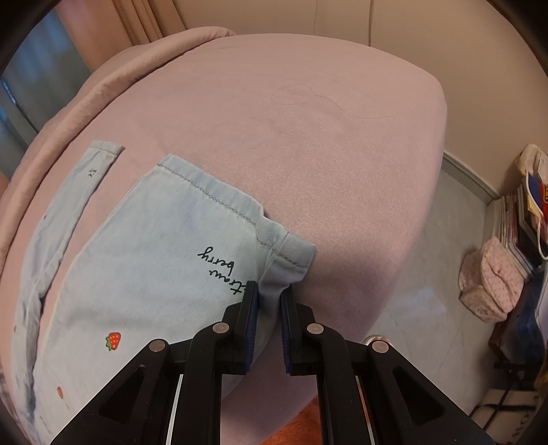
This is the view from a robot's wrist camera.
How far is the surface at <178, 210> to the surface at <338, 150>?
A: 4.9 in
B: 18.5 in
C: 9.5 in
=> A: 4.9 in
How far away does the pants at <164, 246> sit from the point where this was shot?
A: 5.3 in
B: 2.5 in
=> A: 5.3 in
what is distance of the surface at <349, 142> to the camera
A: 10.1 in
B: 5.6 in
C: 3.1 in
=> B: 5.6 in
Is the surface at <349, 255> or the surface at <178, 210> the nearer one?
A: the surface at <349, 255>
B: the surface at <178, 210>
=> A: the surface at <349, 255>
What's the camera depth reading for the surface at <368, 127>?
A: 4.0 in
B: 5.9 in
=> B: 5.9 in
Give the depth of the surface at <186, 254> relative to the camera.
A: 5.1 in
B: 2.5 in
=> A: 5.1 in
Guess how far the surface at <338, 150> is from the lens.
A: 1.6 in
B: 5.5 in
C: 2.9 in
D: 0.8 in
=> B: 5.5 in
